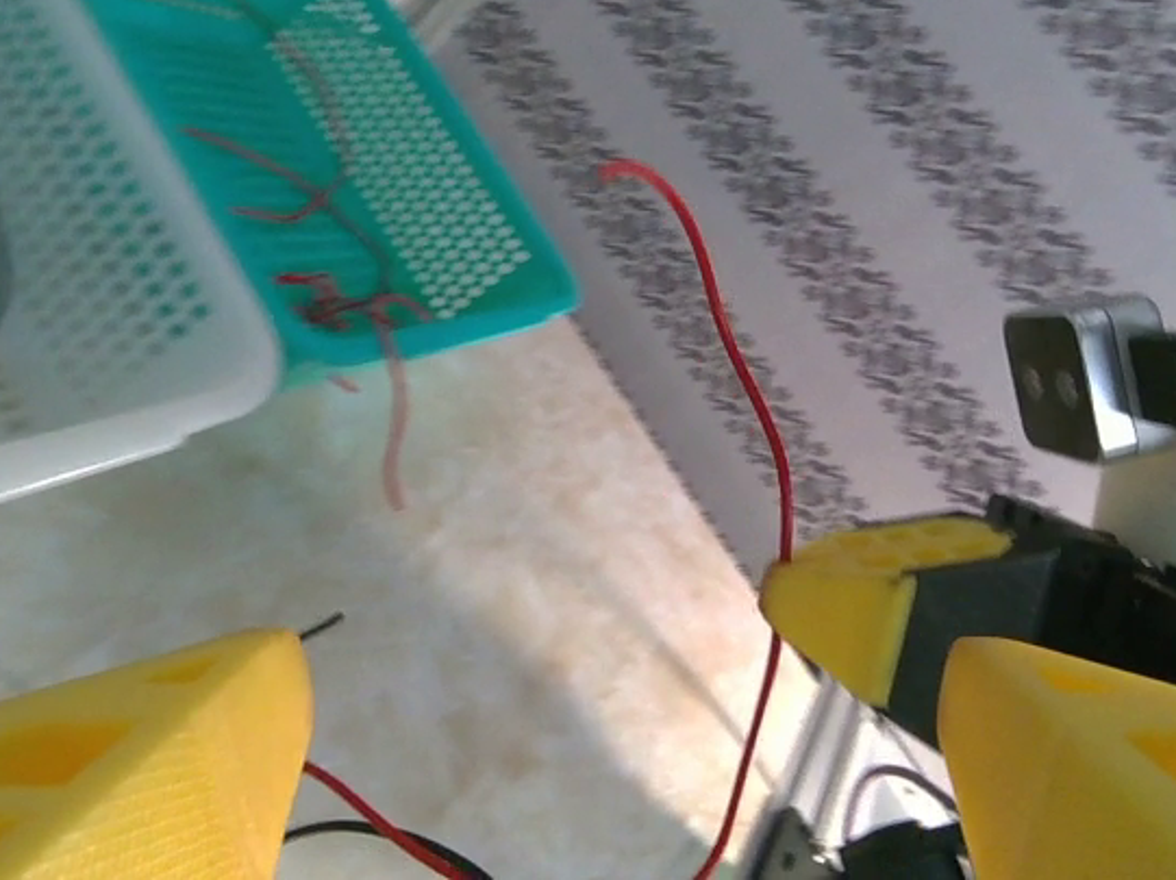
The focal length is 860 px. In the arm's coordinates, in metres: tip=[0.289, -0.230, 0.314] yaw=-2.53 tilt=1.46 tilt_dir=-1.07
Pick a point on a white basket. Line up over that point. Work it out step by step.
White basket: at (133, 337)
Going straight down, the gripper lands: below the image
Gap right in the image ≈ -0.064 m
Gap up in the image ≈ 0.241 m
Image right, in the arm's axes = (cos(yaw), sin(yaw)) = (cos(-2.53), sin(-2.53)) = (-0.819, -0.574)
Image up, in the arm's axes = (-sin(yaw), cos(yaw)) = (0.574, -0.819)
Move = gap right × image right + gap up × image up = -0.064 × (-0.819, -0.574) + 0.241 × (0.574, -0.819) = (0.191, -0.161) m
Target = tip + move = (0.289, -0.230) + (0.191, -0.161) = (0.480, -0.391) m
Distance to move = √(0.191² + (-0.161)²) = 0.250 m
Lined up before moving (within 0.02 m)? 0.250 ≥ 0.02, so no
